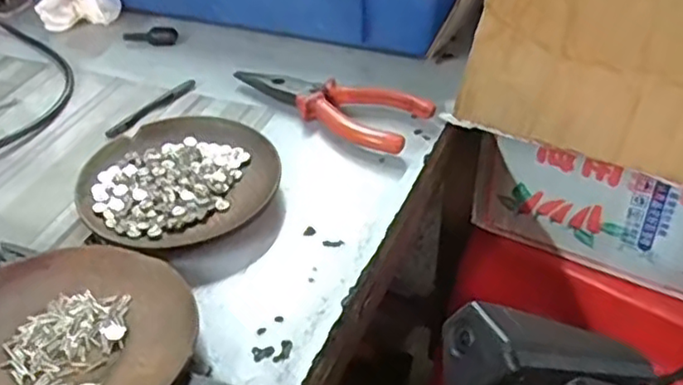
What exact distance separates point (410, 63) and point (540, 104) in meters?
0.127

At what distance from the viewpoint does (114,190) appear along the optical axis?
379mm

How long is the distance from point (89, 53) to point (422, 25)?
0.264 m

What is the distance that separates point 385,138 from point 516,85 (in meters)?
0.089

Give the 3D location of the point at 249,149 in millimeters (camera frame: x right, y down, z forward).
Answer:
(-57, -26, 408)

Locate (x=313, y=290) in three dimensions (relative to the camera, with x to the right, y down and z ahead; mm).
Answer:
(-14, 50, 336)

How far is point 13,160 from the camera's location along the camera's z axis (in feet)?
1.401

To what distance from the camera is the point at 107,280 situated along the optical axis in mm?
329

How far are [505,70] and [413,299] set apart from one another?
519mm

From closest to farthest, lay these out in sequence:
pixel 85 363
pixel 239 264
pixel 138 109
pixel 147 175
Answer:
pixel 85 363
pixel 239 264
pixel 147 175
pixel 138 109

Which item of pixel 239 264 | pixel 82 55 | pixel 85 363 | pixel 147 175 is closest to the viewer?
pixel 85 363

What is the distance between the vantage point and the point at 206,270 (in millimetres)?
347

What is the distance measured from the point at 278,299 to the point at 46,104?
260 mm

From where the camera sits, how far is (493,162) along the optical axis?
1.671ft

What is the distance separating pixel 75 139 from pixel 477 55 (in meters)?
0.271

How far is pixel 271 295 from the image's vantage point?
0.334 metres

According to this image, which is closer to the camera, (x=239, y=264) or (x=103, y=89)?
(x=239, y=264)

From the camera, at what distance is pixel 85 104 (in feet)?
1.555

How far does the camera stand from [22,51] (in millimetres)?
533

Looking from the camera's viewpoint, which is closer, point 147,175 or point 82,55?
point 147,175

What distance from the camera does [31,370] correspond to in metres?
0.289

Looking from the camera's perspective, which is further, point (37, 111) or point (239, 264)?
point (37, 111)

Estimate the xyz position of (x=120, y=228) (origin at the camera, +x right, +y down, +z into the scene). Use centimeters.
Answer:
(-11.9, 2.0, 35.9)
